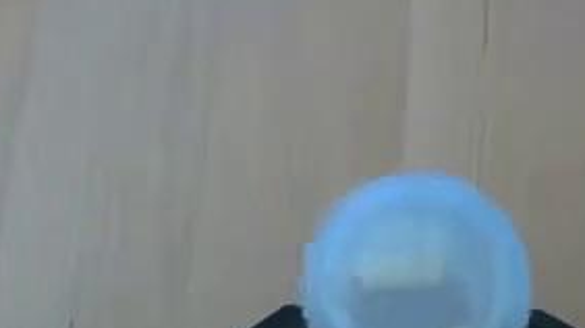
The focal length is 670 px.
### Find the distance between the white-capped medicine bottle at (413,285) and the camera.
Its depth is about 9.8 centimetres.

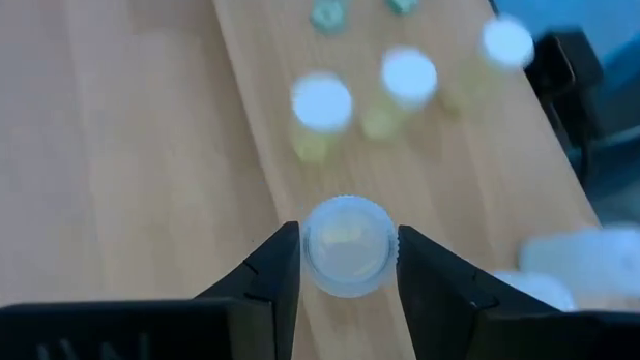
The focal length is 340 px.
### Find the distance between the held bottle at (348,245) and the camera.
Its depth is about 10.2 centimetres.

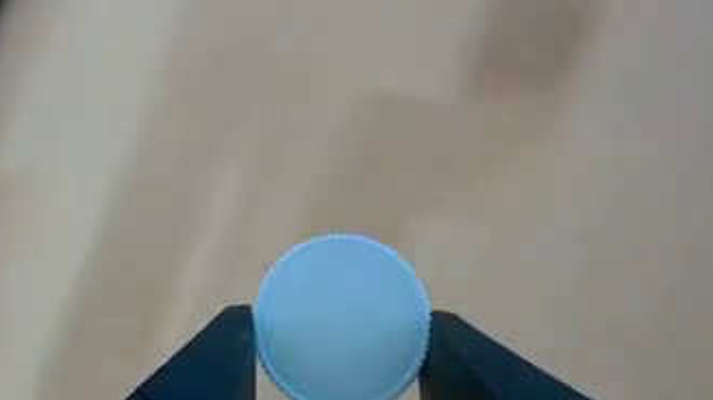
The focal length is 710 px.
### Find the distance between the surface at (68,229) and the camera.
Its depth is about 33.4 centimetres.

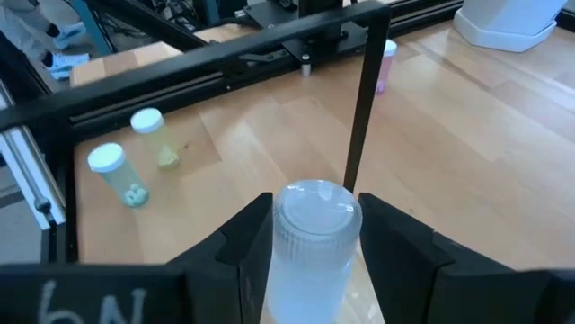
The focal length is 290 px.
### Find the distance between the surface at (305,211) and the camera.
Its depth is about 10.7 centimetres.

